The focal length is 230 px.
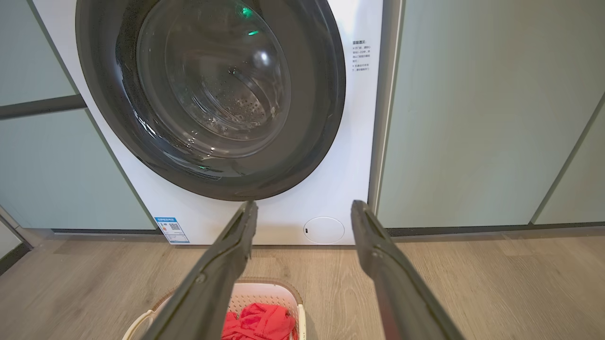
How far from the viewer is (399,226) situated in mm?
634

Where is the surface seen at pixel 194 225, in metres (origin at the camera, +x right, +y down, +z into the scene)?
(-0.303, 0.162, 0.668)

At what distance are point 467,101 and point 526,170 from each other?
0.824 feet

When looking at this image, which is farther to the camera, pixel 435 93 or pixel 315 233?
pixel 315 233

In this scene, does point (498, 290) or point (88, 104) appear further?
point (498, 290)

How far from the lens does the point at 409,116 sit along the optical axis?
0.468 metres

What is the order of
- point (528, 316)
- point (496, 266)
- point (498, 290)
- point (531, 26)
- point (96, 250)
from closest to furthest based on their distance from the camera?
point (531, 26)
point (528, 316)
point (498, 290)
point (496, 266)
point (96, 250)

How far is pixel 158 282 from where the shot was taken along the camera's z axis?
2.145 ft

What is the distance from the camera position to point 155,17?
38.5cm

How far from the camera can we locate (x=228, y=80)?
1.496ft

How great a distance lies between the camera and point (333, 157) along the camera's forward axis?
0.510 metres

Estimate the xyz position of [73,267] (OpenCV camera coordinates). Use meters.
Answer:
(-0.738, 0.325, 0.728)

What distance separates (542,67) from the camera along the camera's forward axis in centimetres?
40.4

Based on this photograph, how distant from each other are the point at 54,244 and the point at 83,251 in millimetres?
176

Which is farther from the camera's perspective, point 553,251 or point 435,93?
point 553,251

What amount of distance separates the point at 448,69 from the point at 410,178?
24.3 centimetres

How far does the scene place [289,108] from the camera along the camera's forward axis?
1.443ft

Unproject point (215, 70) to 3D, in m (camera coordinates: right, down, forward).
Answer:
(-0.163, -0.190, 0.446)

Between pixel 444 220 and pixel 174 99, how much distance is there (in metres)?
0.719

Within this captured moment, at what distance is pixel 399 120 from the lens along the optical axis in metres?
0.473

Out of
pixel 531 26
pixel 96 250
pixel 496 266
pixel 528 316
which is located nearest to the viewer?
pixel 531 26

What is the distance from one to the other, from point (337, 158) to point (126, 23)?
17.88 inches

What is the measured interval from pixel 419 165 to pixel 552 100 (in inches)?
11.03
